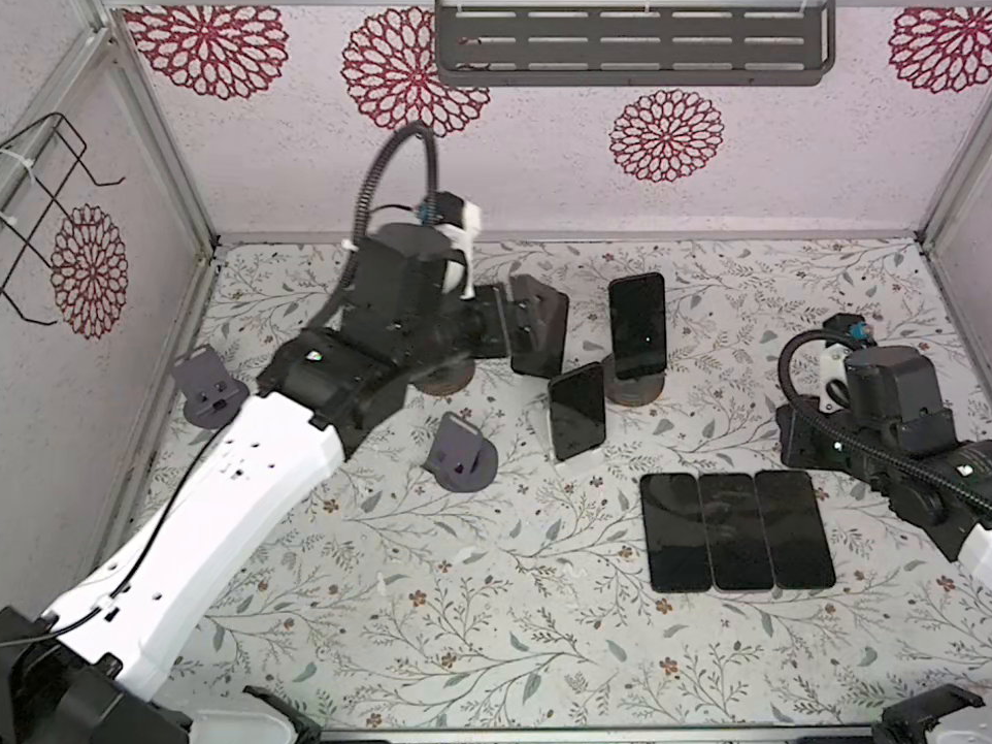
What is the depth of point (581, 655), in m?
0.835
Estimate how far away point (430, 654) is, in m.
0.835
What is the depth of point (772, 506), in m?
0.939
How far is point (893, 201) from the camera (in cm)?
125.0
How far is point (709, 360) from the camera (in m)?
1.088
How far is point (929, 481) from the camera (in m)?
0.546
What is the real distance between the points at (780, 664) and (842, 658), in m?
0.070
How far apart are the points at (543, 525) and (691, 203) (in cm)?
59.4
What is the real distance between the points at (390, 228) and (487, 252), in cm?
65.4
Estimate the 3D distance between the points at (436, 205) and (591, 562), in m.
0.489
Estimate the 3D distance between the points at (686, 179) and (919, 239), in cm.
41.2
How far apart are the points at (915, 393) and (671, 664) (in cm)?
42.7
